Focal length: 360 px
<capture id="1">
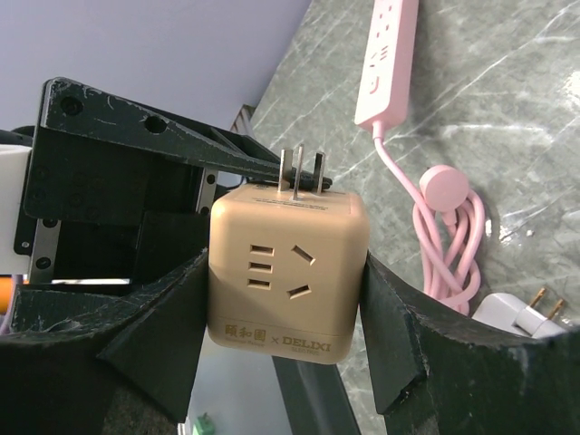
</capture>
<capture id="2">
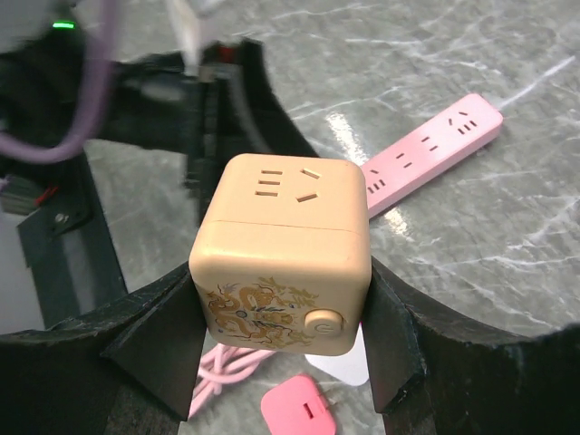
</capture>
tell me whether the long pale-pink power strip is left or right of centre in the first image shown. Right.
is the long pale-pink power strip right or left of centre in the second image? Right.
